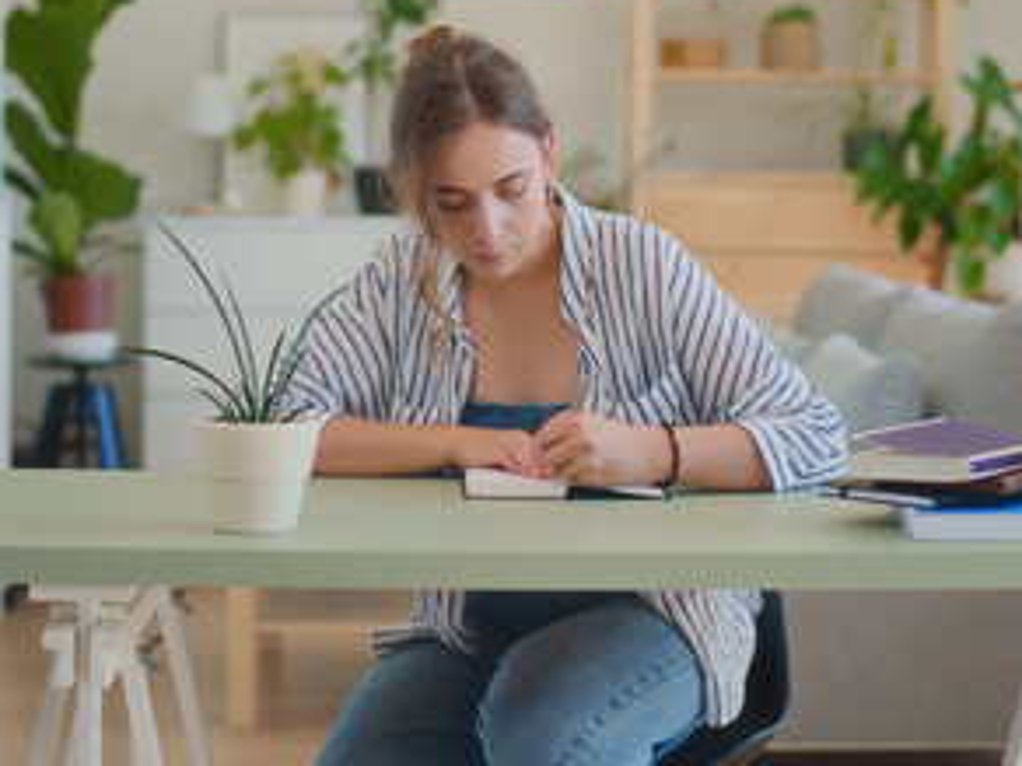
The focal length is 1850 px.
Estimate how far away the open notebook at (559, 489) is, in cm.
186.2
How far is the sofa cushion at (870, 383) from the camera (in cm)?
324.0
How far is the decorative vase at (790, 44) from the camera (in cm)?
571.1
